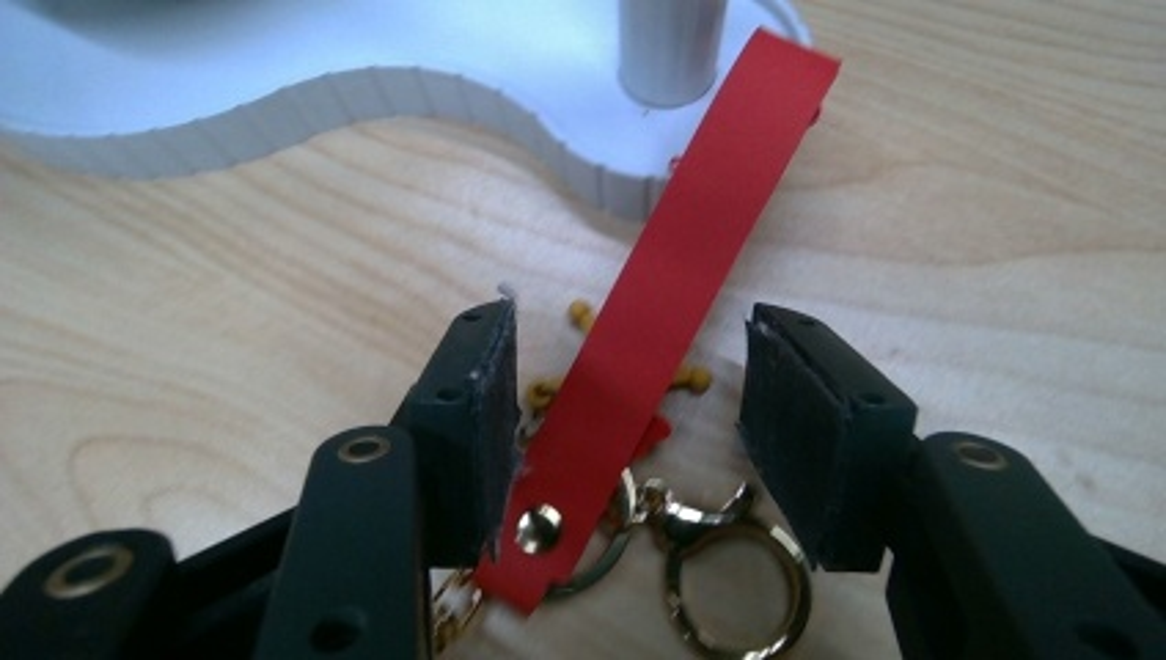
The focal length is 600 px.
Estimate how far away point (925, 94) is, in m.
0.131
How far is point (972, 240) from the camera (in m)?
0.118
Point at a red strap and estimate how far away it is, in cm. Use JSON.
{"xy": [763, 111], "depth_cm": 10.0}
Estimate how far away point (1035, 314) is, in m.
0.111
